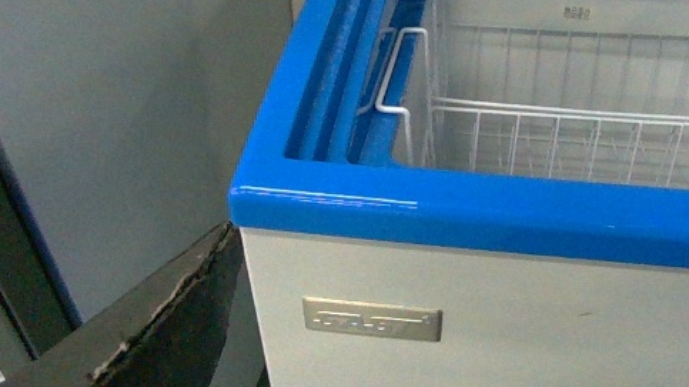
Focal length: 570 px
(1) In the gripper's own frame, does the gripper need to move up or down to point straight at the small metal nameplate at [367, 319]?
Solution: Down
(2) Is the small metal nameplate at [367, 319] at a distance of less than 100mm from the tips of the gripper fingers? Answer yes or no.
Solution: No
